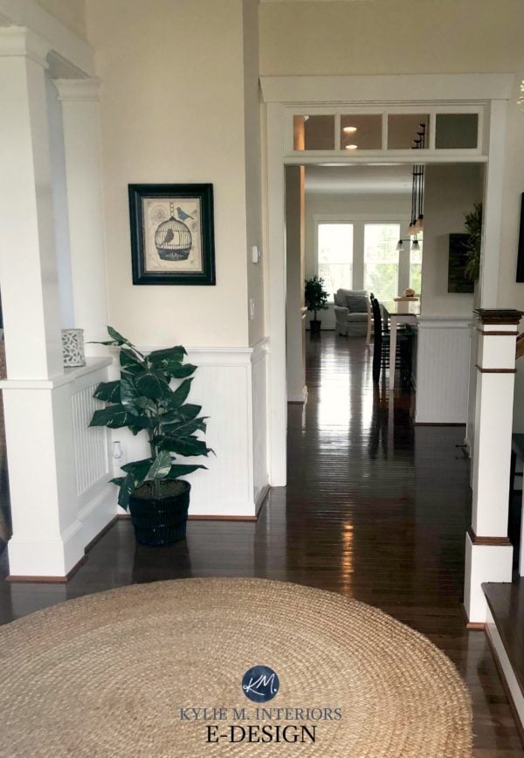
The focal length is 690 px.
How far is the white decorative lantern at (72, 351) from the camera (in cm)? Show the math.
Edges: (72, 328), (75, 368)
Real size ≈ 21.1 cm
Apparent size = sqrt((75 - 72)^2 + (368 - 328)^2) = 40 px
Distance = focal length * real size / apparent size = 690 * 21.1 / 40 = 364.0 cm
